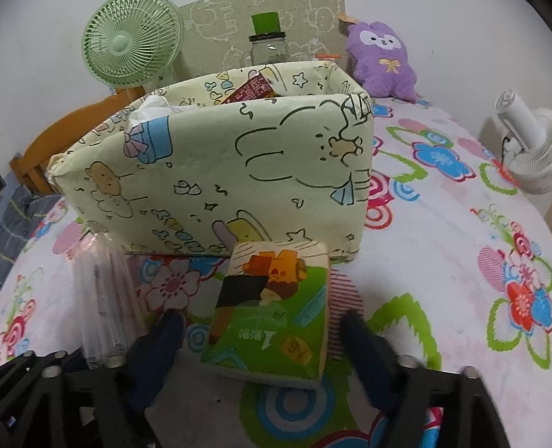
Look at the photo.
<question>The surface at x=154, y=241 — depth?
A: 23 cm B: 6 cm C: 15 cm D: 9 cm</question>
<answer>C</answer>
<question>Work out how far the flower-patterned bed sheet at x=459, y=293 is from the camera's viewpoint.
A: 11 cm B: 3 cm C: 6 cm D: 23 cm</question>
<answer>A</answer>
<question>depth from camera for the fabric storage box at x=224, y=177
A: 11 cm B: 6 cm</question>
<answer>A</answer>
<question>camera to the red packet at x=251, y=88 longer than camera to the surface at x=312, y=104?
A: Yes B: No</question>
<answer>A</answer>
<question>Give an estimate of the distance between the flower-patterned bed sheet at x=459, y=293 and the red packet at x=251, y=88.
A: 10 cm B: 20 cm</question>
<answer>B</answer>
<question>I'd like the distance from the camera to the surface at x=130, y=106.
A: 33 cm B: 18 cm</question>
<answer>B</answer>
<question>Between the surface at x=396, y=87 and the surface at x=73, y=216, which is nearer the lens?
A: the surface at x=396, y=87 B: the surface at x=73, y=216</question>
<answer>B</answer>
